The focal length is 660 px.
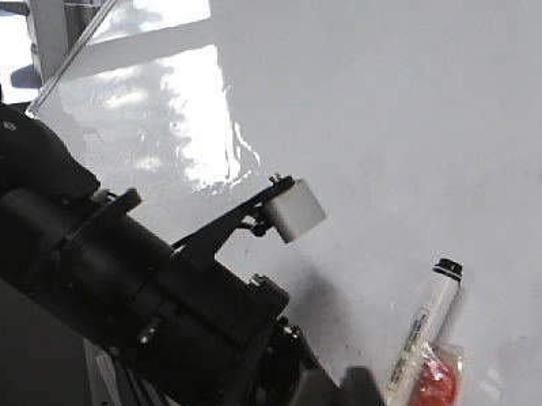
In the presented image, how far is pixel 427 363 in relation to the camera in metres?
0.33

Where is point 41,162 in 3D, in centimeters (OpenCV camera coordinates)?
(-9.6, -1.7, 29.6)

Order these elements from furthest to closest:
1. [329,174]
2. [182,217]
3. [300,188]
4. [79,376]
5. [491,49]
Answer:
1. [79,376]
2. [182,217]
3. [329,174]
4. [491,49]
5. [300,188]

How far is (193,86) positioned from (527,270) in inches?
15.37

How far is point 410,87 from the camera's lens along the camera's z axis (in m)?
0.43

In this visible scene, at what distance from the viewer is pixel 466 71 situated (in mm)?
401

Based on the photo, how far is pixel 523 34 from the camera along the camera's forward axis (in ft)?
1.25

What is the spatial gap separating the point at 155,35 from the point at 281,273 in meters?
0.38

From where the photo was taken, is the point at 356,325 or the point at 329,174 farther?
the point at 329,174

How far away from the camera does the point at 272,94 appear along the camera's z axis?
53.4cm

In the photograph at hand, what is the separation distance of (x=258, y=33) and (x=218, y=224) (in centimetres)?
31.9

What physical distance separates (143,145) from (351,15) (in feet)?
0.80

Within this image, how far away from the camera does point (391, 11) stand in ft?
1.55

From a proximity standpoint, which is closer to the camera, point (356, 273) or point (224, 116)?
point (356, 273)

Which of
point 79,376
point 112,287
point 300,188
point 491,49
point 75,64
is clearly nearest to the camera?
point 112,287

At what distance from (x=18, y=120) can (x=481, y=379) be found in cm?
24.3

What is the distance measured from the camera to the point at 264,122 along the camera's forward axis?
52.6 centimetres

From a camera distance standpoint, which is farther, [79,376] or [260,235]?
[79,376]

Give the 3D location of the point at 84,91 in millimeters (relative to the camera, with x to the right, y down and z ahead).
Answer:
(-208, -125, 788)

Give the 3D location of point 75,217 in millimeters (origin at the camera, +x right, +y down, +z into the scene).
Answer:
(-82, 7, 293)

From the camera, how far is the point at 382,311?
1.223 ft

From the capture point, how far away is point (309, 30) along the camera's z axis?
1.754ft

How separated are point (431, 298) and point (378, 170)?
0.347ft
